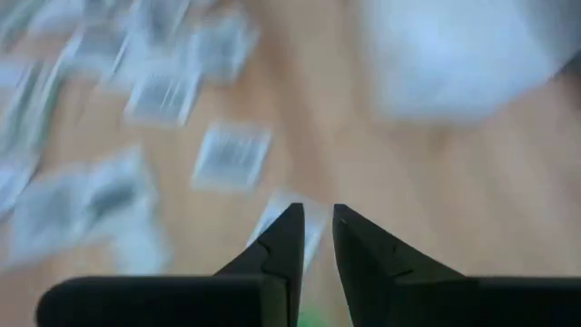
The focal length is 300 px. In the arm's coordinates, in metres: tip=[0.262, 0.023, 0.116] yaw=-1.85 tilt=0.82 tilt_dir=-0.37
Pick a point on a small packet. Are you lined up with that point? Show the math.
Small packet: pixel (237, 142)
Going straight down, the gripper lands at: (294, 262)
Gap right in the image ≈ -0.051 m
Gap up in the image ≈ 0.097 m
Image right, in the arm's axes = (cos(yaw), sin(yaw)) = (cos(-1.85), sin(-1.85)) = (-0.276, -0.961)
Image up, in the arm's axes = (-sin(yaw), cos(yaw)) = (0.961, -0.276)
Move = gap right × image right + gap up × image up = -0.051 × (-0.276, -0.961) + 0.097 × (0.961, -0.276) = (0.107, 0.022) m
Goal = tip + move = (0.262, 0.023) + (0.107, 0.022) = (0.369, 0.045) m
Distance to move = √(0.107² + 0.022²) = 0.109 m
Lined up (within 0.02 m)? 0.109 ≥ 0.02, so no
